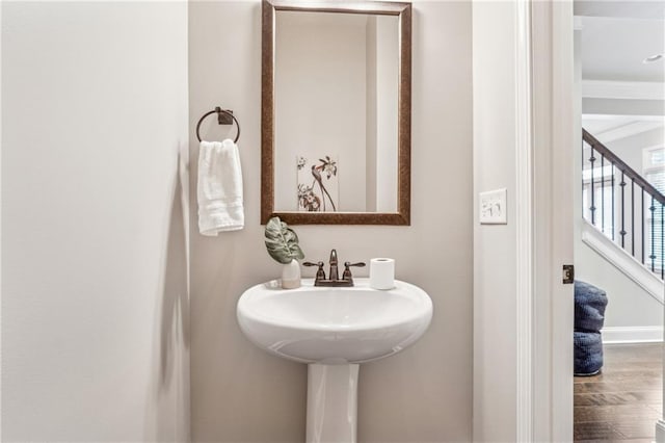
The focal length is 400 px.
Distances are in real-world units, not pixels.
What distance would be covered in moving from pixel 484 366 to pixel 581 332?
1328mm

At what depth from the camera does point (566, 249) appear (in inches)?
46.8

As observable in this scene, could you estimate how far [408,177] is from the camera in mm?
1567

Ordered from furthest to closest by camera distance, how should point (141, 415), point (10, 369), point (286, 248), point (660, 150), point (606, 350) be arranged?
point (660, 150) > point (606, 350) > point (286, 248) > point (141, 415) > point (10, 369)

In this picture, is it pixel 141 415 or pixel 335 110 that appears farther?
pixel 335 110

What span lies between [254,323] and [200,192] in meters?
0.55

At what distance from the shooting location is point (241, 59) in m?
1.53

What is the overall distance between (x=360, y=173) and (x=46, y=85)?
1.10 m

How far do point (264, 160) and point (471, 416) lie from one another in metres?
1.30

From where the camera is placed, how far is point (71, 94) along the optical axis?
27.8 inches

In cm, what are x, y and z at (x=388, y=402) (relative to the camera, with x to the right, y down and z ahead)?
(22, 72, 158)

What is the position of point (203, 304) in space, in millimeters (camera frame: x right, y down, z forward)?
(-492, 314, 1519)

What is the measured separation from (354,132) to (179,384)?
1.12 m

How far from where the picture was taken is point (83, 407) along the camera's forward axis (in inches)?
29.2

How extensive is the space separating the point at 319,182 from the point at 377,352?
0.74m

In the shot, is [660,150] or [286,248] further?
[660,150]

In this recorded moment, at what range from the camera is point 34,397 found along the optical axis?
611mm

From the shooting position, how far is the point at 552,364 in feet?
3.88

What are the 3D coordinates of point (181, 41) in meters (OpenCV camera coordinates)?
(-0.55, -0.65, 1.44)

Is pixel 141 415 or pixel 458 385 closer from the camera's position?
pixel 141 415

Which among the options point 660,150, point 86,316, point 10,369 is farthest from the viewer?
point 660,150

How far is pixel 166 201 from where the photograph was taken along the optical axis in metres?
1.25

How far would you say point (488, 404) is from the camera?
57.3 inches
